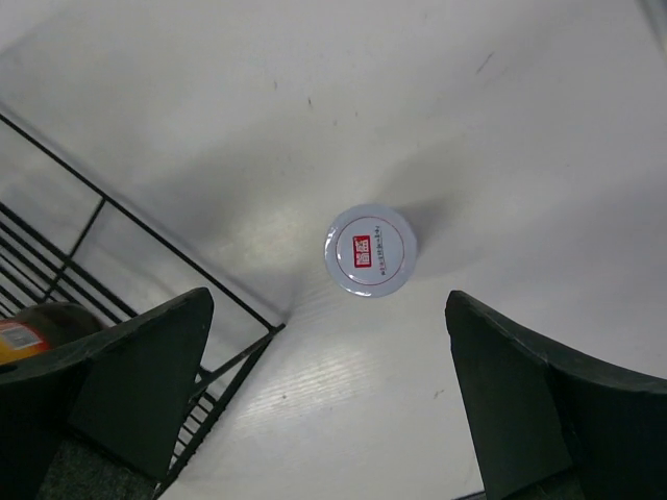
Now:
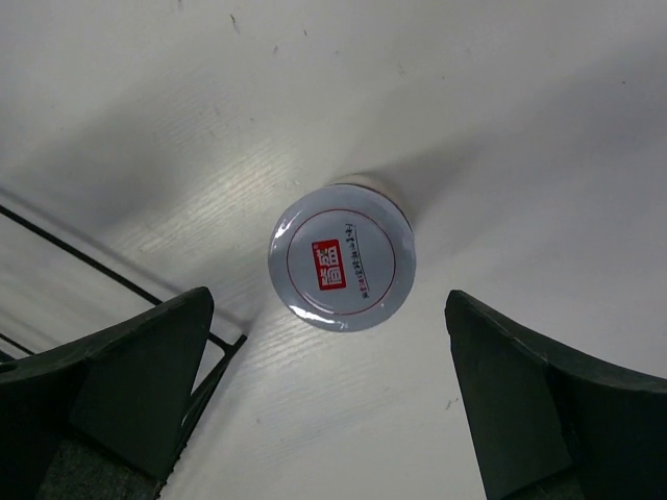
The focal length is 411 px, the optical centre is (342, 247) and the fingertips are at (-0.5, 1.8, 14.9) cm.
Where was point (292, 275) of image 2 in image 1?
[338, 257]
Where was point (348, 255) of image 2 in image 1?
[375, 246]
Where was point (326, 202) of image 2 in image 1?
[364, 212]
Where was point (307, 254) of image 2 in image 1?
[349, 244]
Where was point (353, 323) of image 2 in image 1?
[374, 292]
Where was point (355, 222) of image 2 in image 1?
[381, 225]
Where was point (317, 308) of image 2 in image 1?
[352, 280]
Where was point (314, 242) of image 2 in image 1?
[354, 236]
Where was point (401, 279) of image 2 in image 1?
[406, 264]
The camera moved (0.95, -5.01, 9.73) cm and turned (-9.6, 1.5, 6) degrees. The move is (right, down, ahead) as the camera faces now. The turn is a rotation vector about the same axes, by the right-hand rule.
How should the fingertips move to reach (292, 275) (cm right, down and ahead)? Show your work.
Same point in image 1: (338, 257)
Lens distortion: small
Without the rotation = (338, 257) rotated by (9.6, -1.5, -6) degrees = (325, 189)
Shift in y = 189 − 275 = -86 px
Pixels from centre = 189 − 247 = -58 px
Depth = (focal length × move down − pixels from centre × move ahead) ÷ shift = (411 × (-5.01) − (-58) × 9.73) ÷ (-86) = (-2059.11 − (-564.34)) ÷ (-86) = -1494.77 ÷ (-86) = 17.4 cm
Right of the camera = (x − centre x) × depth ÷ focal length = (292 − 342) × 17.4 ÷ 411 = -2.1 cm
Down from the camera = (y − centre y) × depth ÷ focal length = (275 − 247) × 17.4 ÷ 411 = 1.2 cm
Offset = (right, down, depth) − fingertips = (-2.1, 1.2, 17.4) − (-0.5, 1.8, 14.9) = (-1.6, -0.6, 2.5) cm
Between the fingers? no
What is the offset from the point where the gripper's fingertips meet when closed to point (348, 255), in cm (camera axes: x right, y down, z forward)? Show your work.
Same point in image 1: (375, 246)
Lens distortion: small
Without the rotation = (375, 246) rotated by (9.6, -1.5, -6) degrees = (361, 174)
Shift in y = 174 − 255 = -81 px
Pixels from centre = 174 − 247 = -73 px
Depth = (focal length × move down − pixels from centre × move ahead) ÷ shift = (411 × (-5.01) − (-73) × 9.73) ÷ (-81) = (-2059.11 − (-710.29)) ÷ (-81) = -1348.82 ÷ (-81) = 16.7 cm
Right of the camera = (x − centre x) × depth ÷ focal length = (348 − 342) × 16.7 ÷ 411 = 0.2 cm
Down from the camera = (y − centre y) × depth ÷ focal length = (255 − 247) × 16.7 ÷ 411 = 0.3 cm
Offset = (right, down, depth) − fingertips = (0.2, 0.3, 16.7) − (-0.5, 1.8, 14.9) = (0.7, -1.5, 1.8) cm
Between the fingers? no
